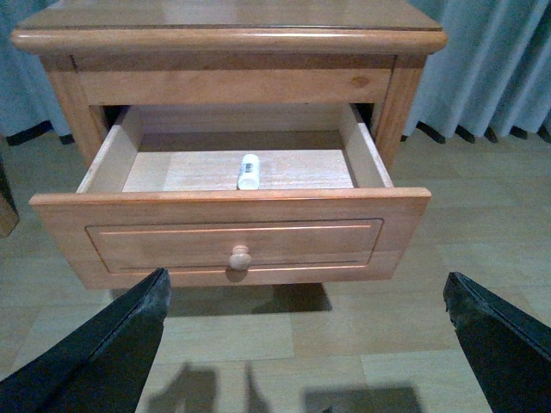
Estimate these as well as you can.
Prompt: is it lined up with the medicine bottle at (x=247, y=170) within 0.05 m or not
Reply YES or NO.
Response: NO

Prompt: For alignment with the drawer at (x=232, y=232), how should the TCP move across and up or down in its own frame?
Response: 0.05 m left, then 0.12 m down

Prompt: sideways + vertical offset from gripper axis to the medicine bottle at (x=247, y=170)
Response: 0.04 m left, then 0.11 m down

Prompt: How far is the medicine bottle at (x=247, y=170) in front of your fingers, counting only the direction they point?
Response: about 0.34 m

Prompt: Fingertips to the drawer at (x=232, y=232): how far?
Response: about 0.24 m

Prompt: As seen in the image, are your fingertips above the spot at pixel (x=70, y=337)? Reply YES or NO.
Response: YES

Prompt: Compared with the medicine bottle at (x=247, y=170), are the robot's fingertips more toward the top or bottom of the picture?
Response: bottom

